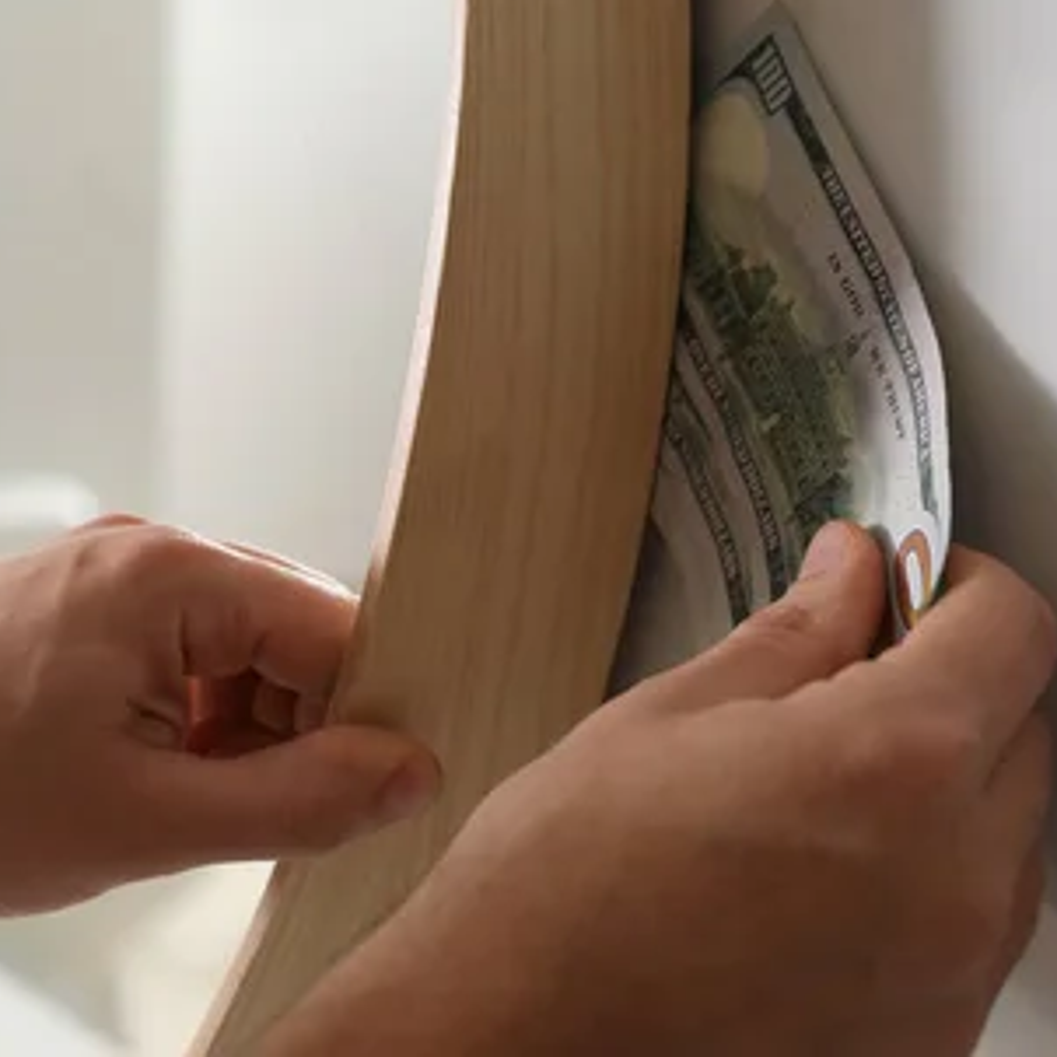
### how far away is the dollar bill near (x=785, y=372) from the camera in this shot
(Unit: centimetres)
54.6

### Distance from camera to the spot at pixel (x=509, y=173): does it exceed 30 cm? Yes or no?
Yes

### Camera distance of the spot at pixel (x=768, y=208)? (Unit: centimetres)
54.9

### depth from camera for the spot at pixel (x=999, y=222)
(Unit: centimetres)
49.4

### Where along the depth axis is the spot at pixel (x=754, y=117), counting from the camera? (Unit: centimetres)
55.4

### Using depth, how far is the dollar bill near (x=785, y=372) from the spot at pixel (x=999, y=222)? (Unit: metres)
0.066

